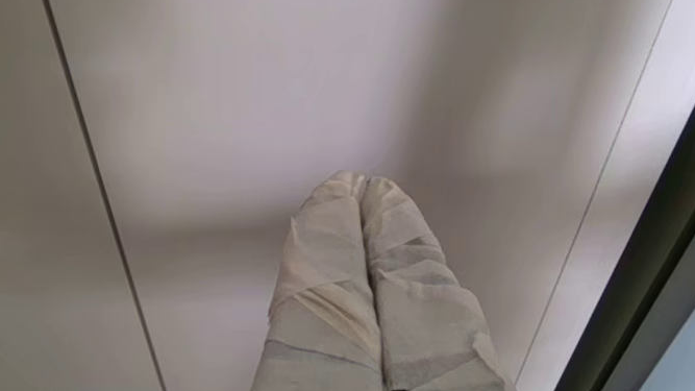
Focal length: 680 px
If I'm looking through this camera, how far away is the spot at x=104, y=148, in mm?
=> That's 521 mm.
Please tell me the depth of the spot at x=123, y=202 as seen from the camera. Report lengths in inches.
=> About 22.1 in.
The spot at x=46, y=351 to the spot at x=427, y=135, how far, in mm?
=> My estimate is 443 mm.
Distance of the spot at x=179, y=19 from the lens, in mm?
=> The spot at x=179, y=19 sits about 464 mm away.
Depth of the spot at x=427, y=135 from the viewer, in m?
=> Roughly 0.584 m from the viewpoint.
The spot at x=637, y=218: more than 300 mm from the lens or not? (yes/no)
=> Yes.
